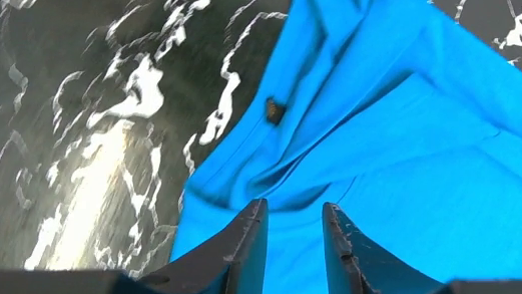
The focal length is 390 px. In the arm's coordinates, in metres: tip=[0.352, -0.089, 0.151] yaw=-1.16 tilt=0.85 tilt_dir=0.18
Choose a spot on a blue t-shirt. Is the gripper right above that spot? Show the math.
Blue t-shirt: at (451, 158)
Going straight down, the gripper lands at: (250, 184)
Gap right in the image: about 0.164 m
Gap up in the image: about 0.018 m
Image right, in the arm's axes = (cos(yaw), sin(yaw)) = (cos(-1.16), sin(-1.16)) = (0.399, -0.917)
Image up, in the arm's axes = (-sin(yaw), cos(yaw)) = (0.917, 0.399)
Move = gap right * image right + gap up * image up = 0.164 * (0.399, -0.917) + 0.018 * (0.917, 0.399) = (0.082, -0.143) m
Goal = tip + move = (0.352, -0.089) + (0.082, -0.143) = (0.434, -0.232) m
Distance to move = sqrt(0.082^2 + (-0.143)^2) = 0.165 m
Lined up (within 0.02 m)? 0.165 >= 0.02, so no
